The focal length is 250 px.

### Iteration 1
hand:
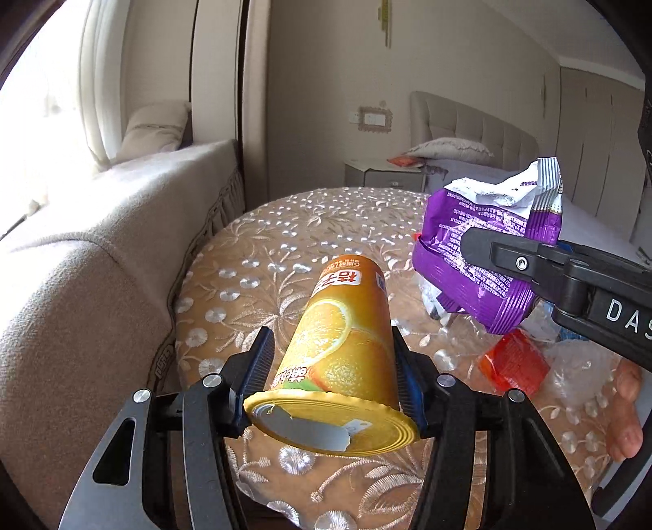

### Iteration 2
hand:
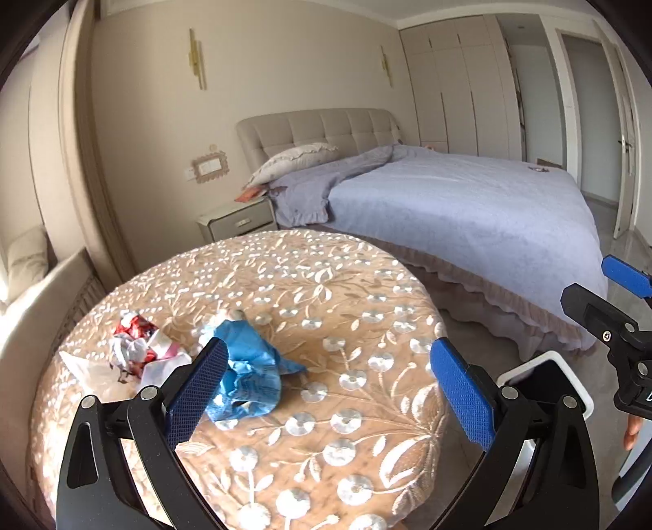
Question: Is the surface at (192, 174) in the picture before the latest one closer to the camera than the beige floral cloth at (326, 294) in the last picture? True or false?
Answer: false

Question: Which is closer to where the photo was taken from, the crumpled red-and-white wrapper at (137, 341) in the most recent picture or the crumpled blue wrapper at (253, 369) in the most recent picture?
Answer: the crumpled blue wrapper

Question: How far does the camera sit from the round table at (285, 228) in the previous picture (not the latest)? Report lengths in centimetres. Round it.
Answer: 42cm

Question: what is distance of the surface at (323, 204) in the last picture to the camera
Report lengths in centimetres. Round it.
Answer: 122cm

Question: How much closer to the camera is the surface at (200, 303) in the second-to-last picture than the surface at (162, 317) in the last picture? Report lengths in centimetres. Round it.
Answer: 10cm

